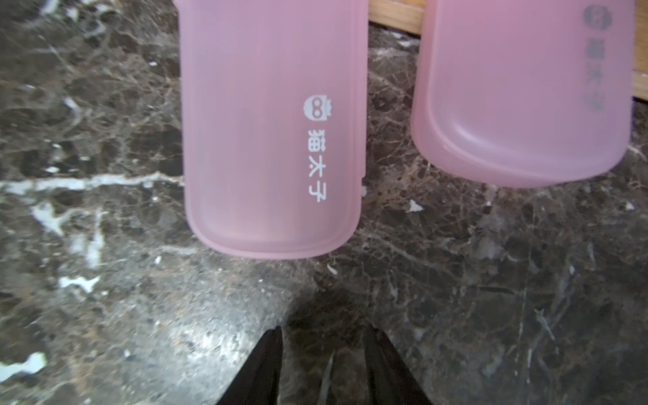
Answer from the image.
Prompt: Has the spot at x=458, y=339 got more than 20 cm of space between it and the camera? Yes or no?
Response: no

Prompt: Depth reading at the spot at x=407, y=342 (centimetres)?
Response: 10.9 cm

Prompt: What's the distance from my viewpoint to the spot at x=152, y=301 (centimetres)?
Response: 11.1 cm

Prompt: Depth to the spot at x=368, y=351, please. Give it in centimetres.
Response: 9.1 cm

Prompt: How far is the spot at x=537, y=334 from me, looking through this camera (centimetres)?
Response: 10.9 cm

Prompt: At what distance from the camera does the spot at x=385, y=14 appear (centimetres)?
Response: 10.5 cm

